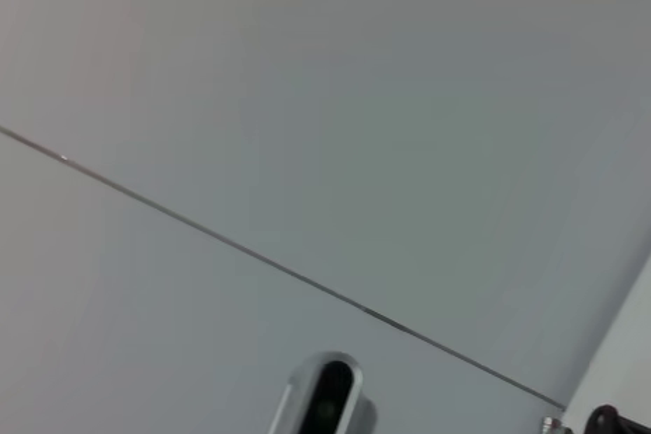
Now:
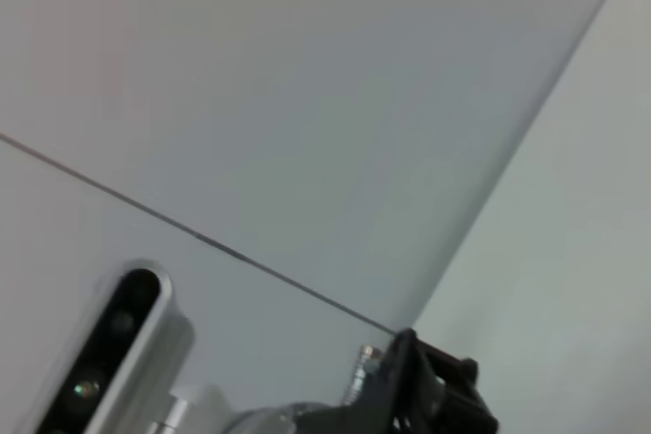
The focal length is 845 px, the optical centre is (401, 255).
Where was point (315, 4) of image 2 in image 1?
[468, 92]
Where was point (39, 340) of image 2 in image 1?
[227, 410]
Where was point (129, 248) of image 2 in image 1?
[304, 323]
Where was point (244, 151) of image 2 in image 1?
[405, 230]
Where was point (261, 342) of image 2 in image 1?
[425, 412]
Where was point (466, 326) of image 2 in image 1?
[629, 393]
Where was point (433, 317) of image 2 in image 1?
[595, 387]
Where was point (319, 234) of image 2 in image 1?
[478, 306]
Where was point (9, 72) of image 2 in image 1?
[203, 170]
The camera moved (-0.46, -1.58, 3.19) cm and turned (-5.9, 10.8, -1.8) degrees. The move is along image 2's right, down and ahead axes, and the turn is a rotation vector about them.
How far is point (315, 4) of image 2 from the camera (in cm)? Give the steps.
In image 1: (468, 92)
Lens distortion: small
With the camera's turn undone = (468, 92) rotated by (5.9, -10.8, 1.8) degrees = (314, -1)
Shift in y = -1 - 4 = -5 px, too small to triangulate
Depth by eye ≈ 72.9 cm
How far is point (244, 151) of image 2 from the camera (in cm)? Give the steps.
In image 1: (405, 230)
Lens distortion: small
With the camera's turn undone = (405, 230) rotated by (5.9, -10.8, 1.8) degrees = (245, 138)
Shift in y = 138 - 151 = -13 px
Pixels from centre = 138 - 255 = -117 px
Depth = (focal length · move down - pixels from centre · move ahead) / shift = (845 · (-1.58) - (-117) · 3.19) / (-13) = (-1335.1 - (-373.23)) / (-13) = -961.87 / (-13) = 74.0 cm
